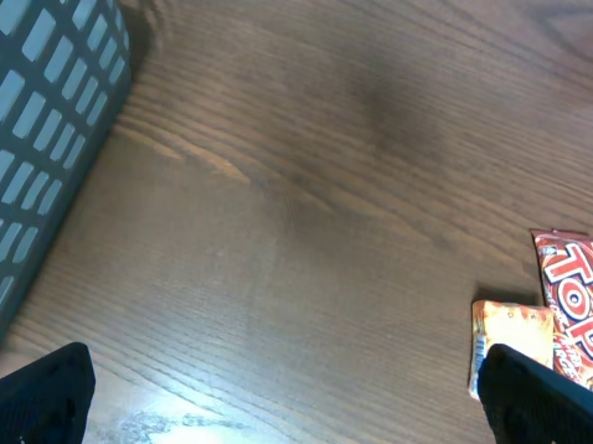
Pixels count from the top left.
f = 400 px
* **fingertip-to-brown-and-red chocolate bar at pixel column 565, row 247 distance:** 34.0 centimeters
